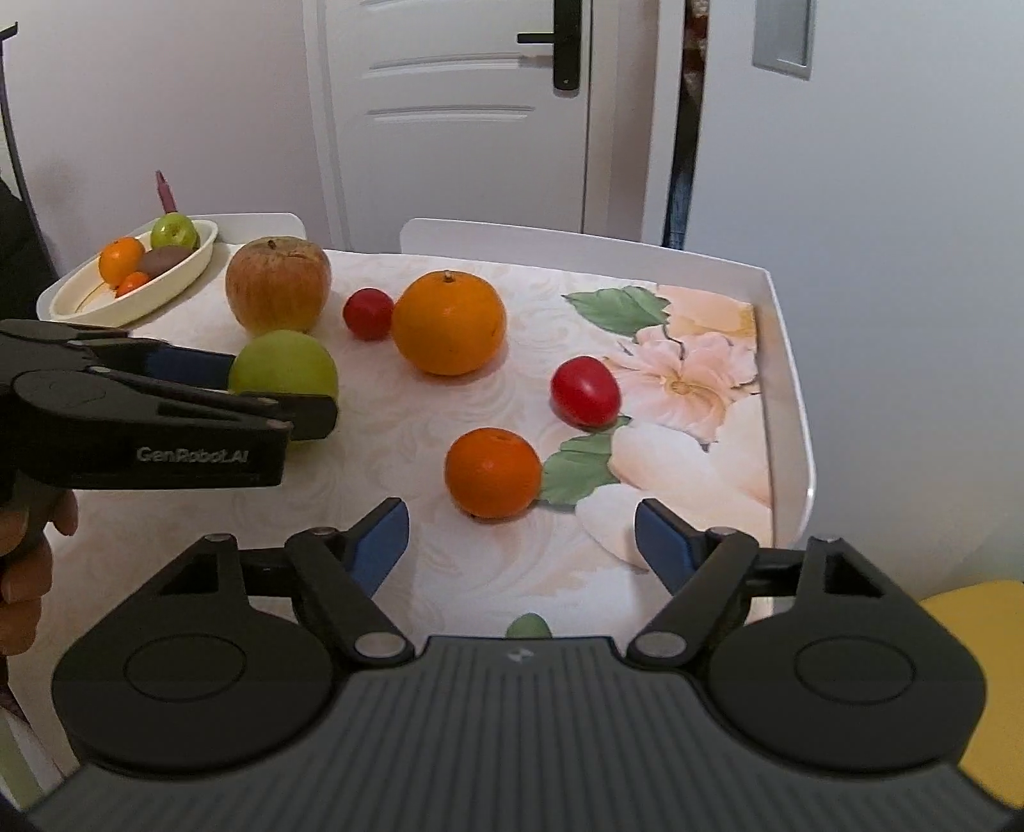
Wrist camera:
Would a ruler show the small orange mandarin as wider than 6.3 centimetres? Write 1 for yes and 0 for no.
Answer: 0
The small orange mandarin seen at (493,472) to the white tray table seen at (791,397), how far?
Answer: My estimate is 13.3 centimetres.
